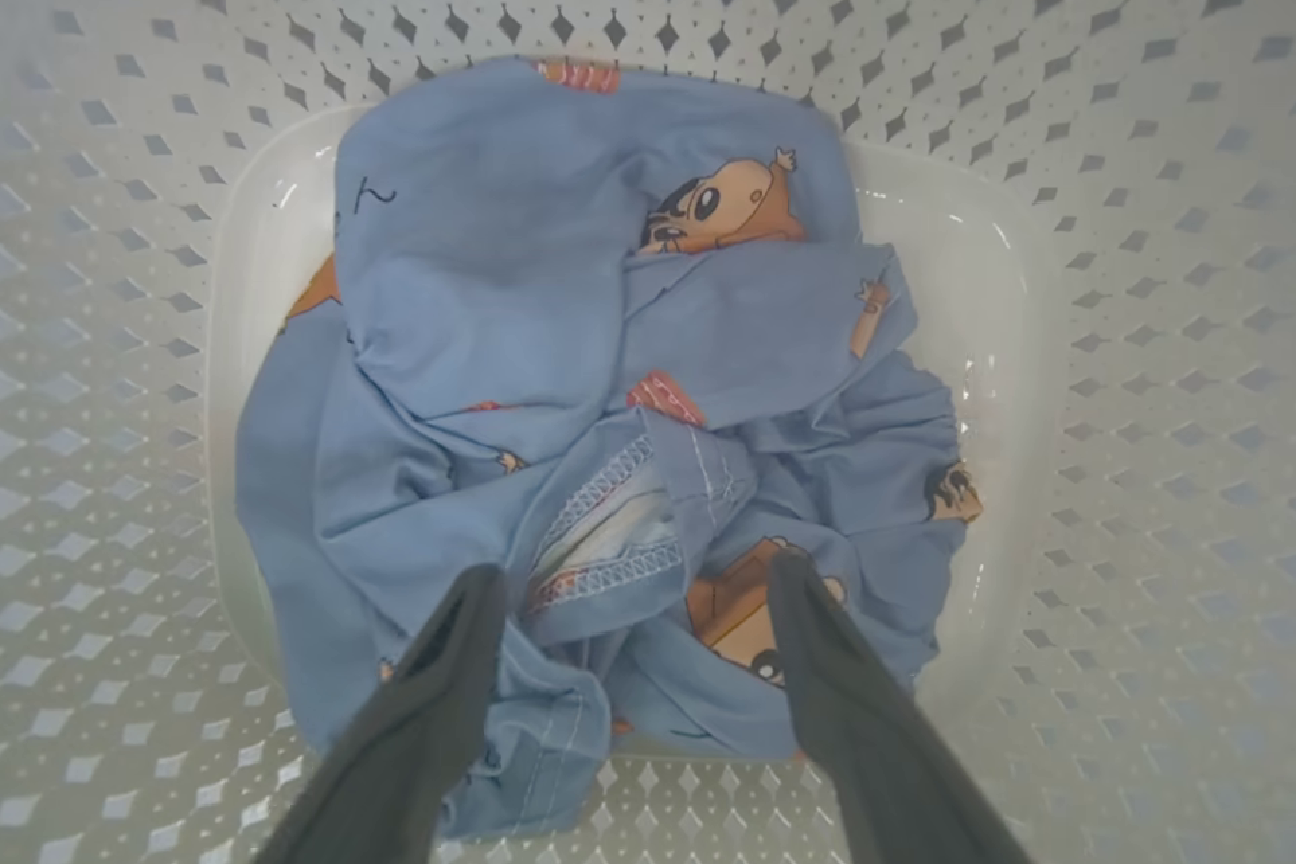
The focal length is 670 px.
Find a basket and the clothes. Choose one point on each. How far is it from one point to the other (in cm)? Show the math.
Basket: pixel (1209, 391), depth ≈ 13.3 cm
Clothes: pixel (494, 284), depth ≈ 14.4 cm
Gap in the image plane ≈ 15.1 cm
Depth gap = 14.4 - 13.3 = 1.1 cm
Distance = sqrt(gap in the image plane^2 + depth gap^2) = sqrt(15.1^2 + 1.1^2) = 15.1 cm
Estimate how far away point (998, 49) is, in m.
0.128
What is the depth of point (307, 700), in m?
0.147
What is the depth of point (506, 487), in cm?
14.3
